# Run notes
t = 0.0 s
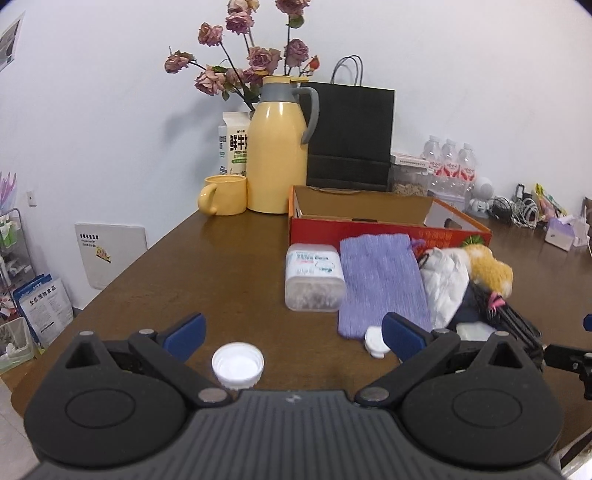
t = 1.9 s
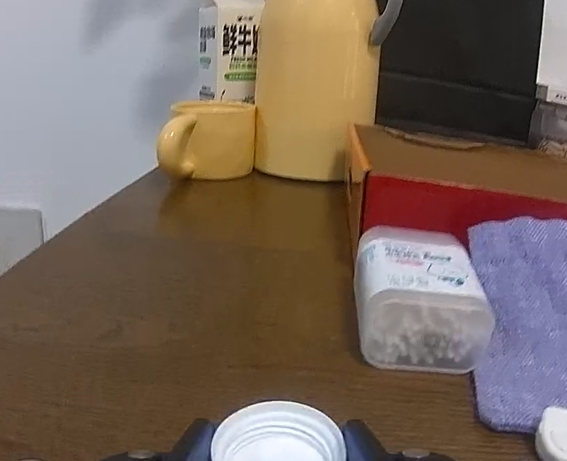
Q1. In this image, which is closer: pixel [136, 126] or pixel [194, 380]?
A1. pixel [194, 380]

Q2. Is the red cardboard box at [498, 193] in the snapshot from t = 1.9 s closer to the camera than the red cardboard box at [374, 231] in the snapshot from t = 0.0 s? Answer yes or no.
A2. Yes.

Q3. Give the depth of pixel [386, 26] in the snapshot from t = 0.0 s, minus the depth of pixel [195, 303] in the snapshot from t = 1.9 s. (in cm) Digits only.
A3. 31.6

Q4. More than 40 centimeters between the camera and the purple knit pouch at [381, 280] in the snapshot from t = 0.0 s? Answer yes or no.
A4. No.

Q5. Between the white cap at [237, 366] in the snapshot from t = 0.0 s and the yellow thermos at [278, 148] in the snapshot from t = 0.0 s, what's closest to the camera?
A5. white cap

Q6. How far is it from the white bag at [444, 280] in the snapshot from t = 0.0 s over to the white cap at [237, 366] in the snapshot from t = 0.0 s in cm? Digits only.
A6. 22.6

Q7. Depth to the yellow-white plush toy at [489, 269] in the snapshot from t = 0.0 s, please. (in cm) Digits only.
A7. 30.1

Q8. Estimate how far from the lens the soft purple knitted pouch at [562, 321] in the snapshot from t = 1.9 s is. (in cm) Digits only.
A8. 24.9

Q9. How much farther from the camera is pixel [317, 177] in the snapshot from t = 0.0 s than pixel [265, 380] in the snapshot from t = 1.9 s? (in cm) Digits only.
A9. 49.1

